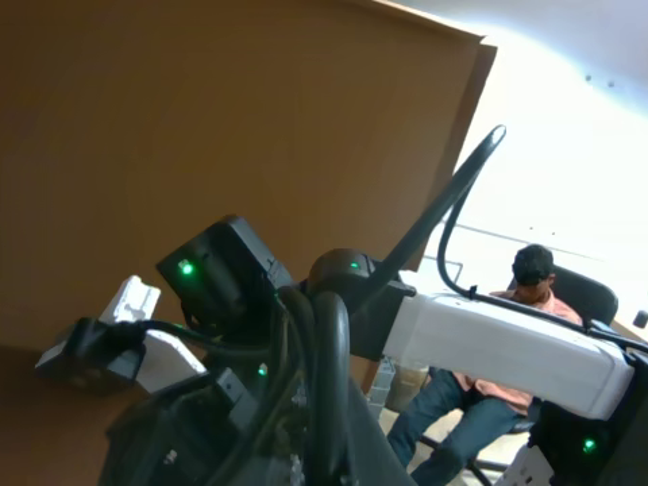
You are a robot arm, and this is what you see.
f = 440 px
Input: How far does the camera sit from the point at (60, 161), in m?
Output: 0.793 metres
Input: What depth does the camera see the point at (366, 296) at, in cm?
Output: 28.8 centimetres
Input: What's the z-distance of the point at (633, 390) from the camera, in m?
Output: 0.304 metres
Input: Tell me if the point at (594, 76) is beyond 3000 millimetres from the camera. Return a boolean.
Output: false
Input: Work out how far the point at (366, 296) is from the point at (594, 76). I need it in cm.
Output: 254.2 centimetres
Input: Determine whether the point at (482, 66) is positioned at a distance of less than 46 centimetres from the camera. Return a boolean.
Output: false
